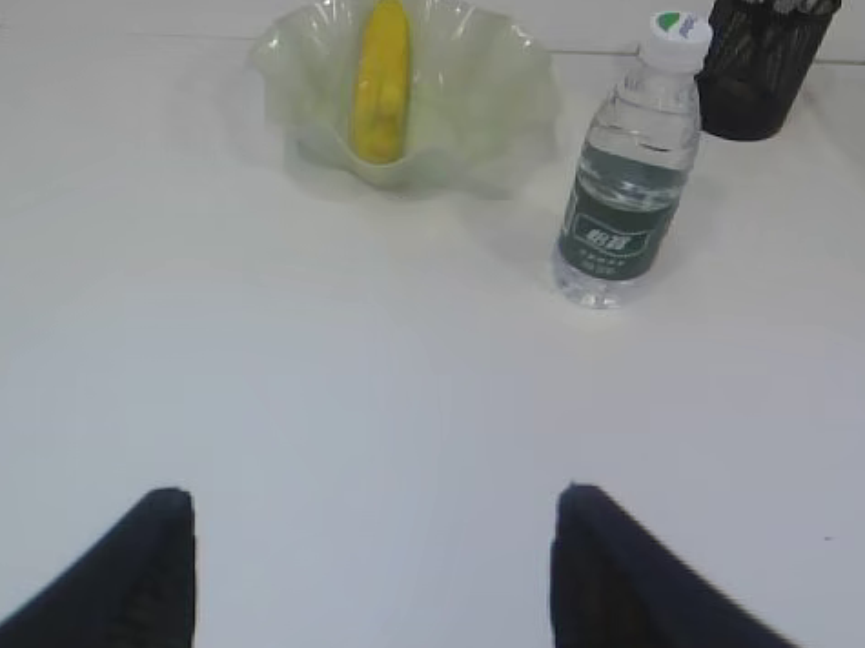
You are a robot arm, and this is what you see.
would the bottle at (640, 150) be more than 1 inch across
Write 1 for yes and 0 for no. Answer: 1
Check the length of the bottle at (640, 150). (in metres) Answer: 0.178 metres.
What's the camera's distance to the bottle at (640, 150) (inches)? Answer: 18.5 inches.
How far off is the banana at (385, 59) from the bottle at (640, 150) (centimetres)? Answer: 24.9 centimetres.
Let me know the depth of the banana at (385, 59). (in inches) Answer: 25.9 inches.
